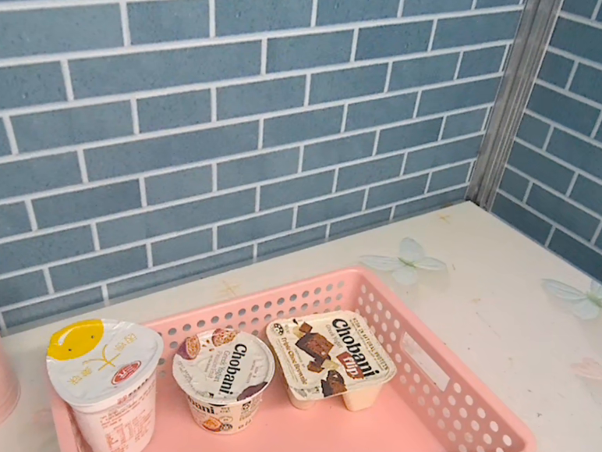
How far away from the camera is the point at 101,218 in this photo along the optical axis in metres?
0.597

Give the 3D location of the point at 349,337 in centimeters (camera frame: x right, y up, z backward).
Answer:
(4.8, -10.8, -52.2)

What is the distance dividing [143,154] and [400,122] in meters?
0.370

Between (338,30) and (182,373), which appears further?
(338,30)

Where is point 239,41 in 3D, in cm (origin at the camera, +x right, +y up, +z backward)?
(-7.0, 17.8, -60.0)

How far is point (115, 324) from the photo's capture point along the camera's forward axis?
17.21 inches

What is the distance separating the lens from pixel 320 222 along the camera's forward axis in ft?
2.571

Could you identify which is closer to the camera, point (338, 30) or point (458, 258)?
point (338, 30)

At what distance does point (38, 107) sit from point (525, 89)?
667 millimetres

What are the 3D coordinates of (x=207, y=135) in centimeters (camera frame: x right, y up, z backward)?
(-11.1, 9.2, -62.5)

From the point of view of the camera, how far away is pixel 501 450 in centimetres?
41.7

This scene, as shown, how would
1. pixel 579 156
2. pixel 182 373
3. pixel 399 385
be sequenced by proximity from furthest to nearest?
pixel 579 156, pixel 399 385, pixel 182 373

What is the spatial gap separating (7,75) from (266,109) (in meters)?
0.278

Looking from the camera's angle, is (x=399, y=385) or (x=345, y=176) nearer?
(x=399, y=385)

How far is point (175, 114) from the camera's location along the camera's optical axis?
594mm

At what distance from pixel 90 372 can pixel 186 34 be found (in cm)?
33.9

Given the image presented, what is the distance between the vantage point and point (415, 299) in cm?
68.3

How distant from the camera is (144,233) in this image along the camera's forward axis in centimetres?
63.5

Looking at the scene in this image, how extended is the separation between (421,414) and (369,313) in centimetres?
11.2

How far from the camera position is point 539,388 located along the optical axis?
56.5cm

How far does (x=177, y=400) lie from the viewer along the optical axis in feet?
1.622

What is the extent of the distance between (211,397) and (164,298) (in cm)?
21.8

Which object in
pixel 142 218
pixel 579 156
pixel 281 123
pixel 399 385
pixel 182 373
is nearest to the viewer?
pixel 182 373
